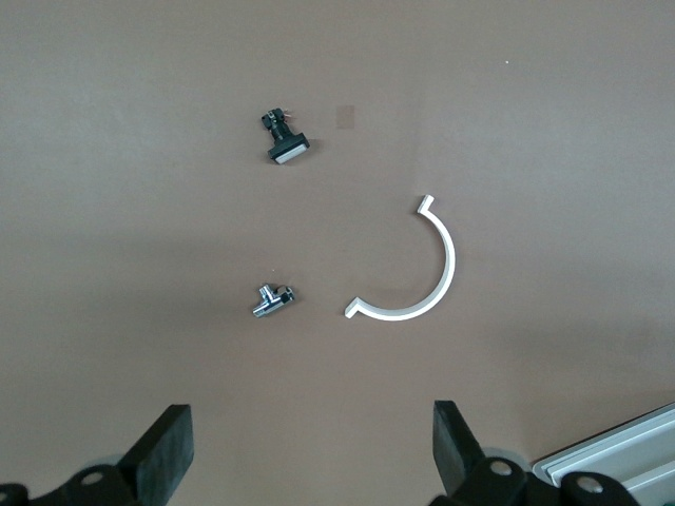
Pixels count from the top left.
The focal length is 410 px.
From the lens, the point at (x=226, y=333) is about 57.9 centimeters away.
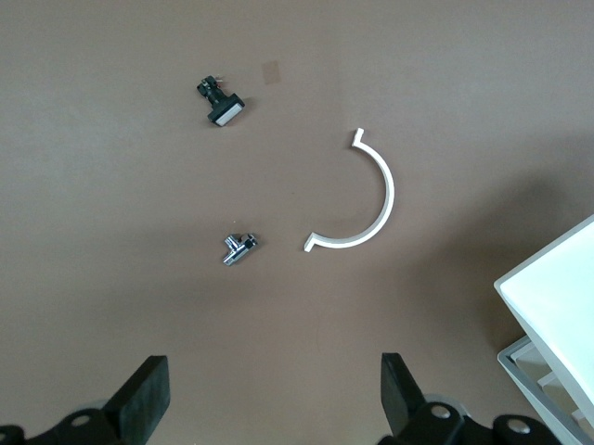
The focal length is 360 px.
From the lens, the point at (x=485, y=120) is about 51.4 centimeters away.
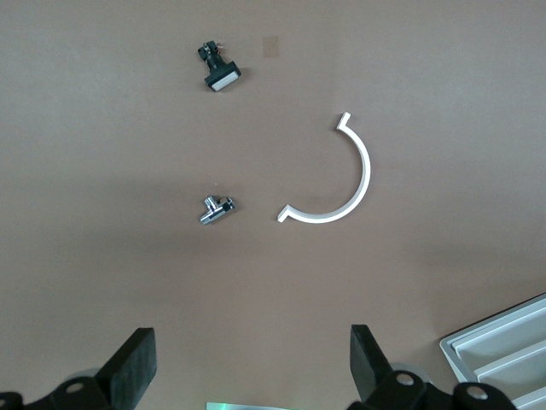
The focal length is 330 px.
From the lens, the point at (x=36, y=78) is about 50.9 centimeters away.
